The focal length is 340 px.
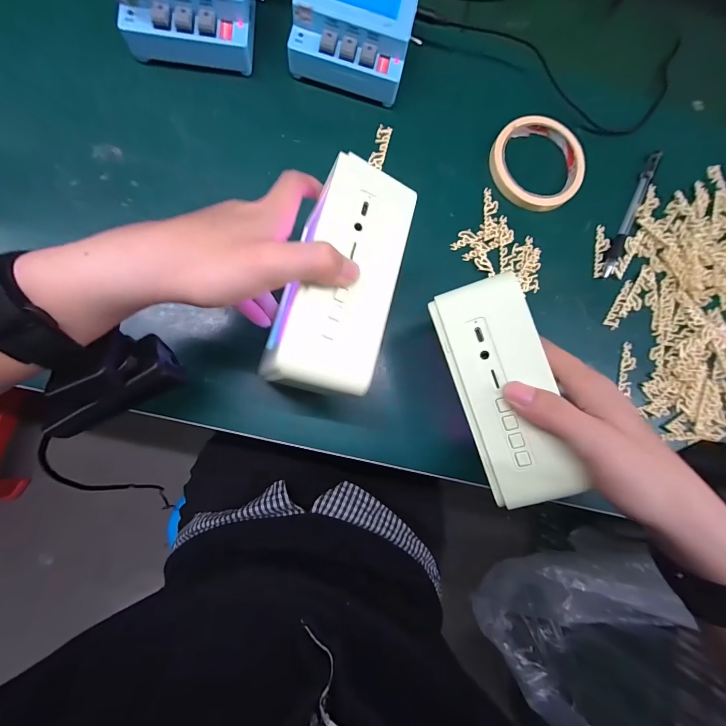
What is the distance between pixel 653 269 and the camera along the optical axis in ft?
1.12

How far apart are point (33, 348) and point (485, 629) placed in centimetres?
77.1

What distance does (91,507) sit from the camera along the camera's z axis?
1104mm

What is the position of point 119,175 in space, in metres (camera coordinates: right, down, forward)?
(-0.209, -0.161, 0.288)

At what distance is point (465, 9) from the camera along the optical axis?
37.2cm

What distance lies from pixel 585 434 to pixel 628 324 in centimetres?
22.1

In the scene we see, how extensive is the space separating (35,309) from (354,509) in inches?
12.40

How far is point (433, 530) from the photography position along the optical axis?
0.47 metres

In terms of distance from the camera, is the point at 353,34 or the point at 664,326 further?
the point at 664,326

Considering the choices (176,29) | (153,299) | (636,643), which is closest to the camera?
(153,299)

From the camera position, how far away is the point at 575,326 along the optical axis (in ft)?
1.06

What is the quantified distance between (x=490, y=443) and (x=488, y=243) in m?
0.21

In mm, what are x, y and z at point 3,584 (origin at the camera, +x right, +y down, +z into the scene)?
(-1007, 620, 940)

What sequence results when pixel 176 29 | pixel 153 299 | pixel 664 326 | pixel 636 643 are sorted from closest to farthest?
pixel 153 299 → pixel 176 29 → pixel 664 326 → pixel 636 643

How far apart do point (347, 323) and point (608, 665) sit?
85.4cm

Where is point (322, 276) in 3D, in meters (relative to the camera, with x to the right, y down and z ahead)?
(-0.021, -0.044, 0.171)

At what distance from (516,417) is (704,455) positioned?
13.0 centimetres

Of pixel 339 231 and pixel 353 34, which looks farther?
pixel 353 34

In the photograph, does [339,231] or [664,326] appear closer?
[339,231]

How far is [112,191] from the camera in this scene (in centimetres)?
28.6

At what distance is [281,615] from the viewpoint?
20.0 centimetres

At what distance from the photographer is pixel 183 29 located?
279mm

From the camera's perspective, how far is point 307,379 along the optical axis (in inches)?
7.28
